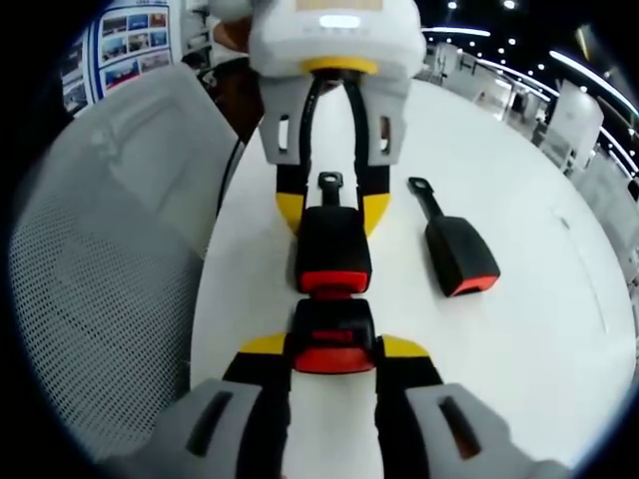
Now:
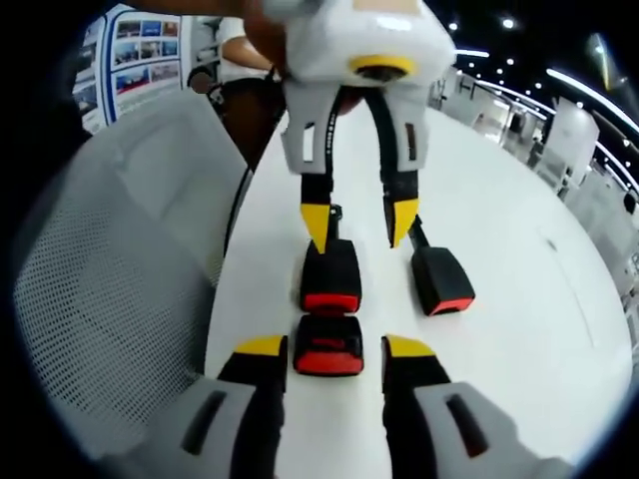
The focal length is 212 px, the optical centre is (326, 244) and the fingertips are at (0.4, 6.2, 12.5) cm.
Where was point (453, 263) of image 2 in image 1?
[473, 236]
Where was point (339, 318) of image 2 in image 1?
[345, 302]
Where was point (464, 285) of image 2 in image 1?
[488, 261]
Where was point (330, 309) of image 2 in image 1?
[334, 290]
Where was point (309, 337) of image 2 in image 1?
[309, 330]
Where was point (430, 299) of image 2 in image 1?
[451, 277]
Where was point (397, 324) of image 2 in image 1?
[413, 306]
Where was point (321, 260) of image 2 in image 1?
[320, 231]
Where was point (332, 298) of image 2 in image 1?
[336, 277]
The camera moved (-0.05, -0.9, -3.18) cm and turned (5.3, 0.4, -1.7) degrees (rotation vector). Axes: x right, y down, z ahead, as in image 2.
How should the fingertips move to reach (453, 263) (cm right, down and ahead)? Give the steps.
Same point in image 1: (473, 236)
Lens distortion: too large to triangulate
Estimated depth ≈ 18.7 cm
Right of the camera ≈ 13.0 cm
Down from the camera ≈ 1.9 cm
Offset = (right, down, depth) − fingertips = (13.0, 1.9, 18.7) − (0.4, 6.2, 12.5) = (12.6, -4.3, 6.2) cm
Is that point where the fingertips would close? no
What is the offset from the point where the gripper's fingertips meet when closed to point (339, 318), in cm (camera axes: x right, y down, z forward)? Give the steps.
Same point in image 1: (345, 302)
Lens distortion: small
With the camera's turn undone = (345, 302) rotated by (-5.3, -0.4, 1.7) degrees = (342, 324)
Parallax in y = 324 − 318 = 6 px, too small to triangulate
Estimated depth ≈ 15.4 cm
Right of the camera ≈ 1.0 cm
Down from the camera ≈ 5.6 cm
Offset = (right, down, depth) − fingertips = (1.0, 5.6, 15.4) − (0.4, 6.2, 12.5) = (0.6, -0.6, 2.9) cm
Is that point where the fingertips would close? no
